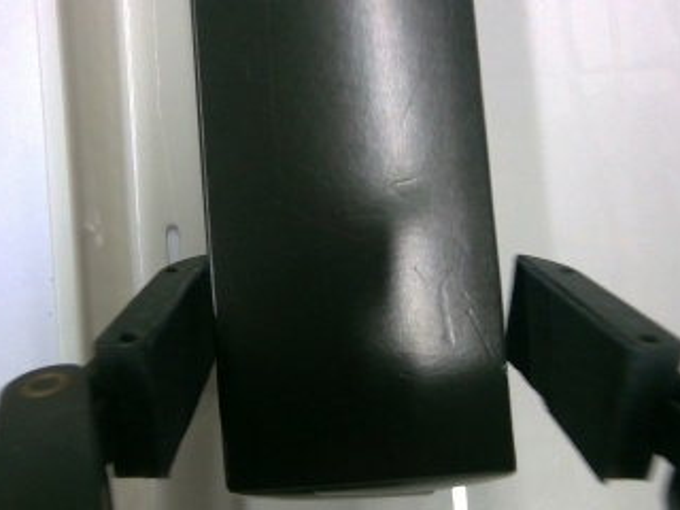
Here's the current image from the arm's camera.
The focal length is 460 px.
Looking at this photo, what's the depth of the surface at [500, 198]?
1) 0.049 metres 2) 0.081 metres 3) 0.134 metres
3
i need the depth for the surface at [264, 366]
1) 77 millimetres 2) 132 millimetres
1
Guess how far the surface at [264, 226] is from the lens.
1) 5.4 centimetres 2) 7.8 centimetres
2
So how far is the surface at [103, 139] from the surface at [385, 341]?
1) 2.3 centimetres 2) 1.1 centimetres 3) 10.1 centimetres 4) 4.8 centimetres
3
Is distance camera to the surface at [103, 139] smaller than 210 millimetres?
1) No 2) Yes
2
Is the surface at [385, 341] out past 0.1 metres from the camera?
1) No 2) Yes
1
